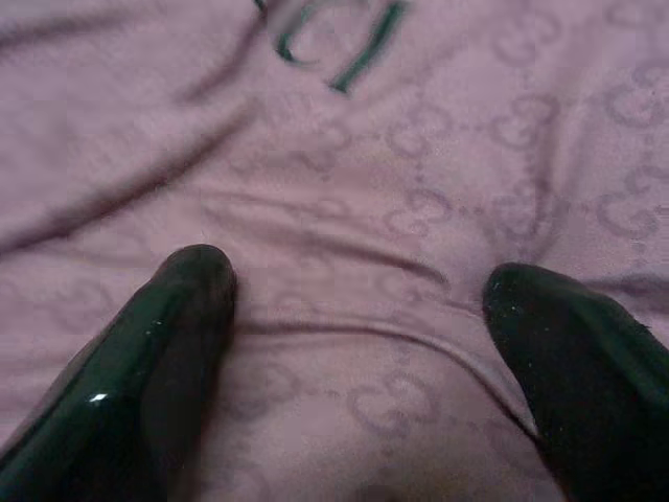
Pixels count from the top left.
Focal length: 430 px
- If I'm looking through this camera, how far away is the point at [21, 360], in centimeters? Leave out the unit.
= 9.1
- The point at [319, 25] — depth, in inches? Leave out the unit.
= 5.4
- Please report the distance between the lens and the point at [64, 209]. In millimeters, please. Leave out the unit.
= 109
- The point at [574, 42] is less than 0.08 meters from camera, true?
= no
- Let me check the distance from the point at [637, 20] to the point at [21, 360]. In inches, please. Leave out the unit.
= 6.6
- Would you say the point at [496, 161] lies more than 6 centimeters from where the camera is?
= yes
